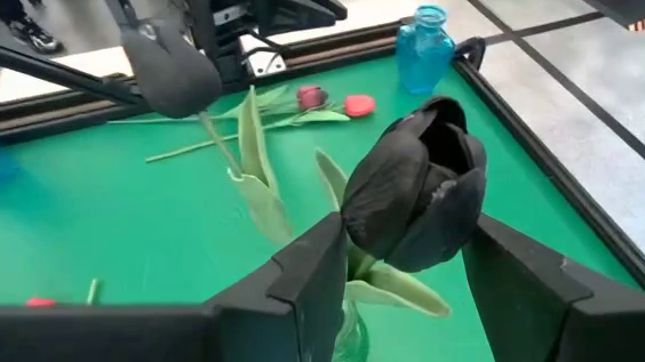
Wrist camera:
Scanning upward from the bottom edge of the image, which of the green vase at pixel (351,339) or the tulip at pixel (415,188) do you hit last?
the tulip
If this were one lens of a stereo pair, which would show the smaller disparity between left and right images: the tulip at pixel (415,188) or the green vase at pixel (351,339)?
the green vase
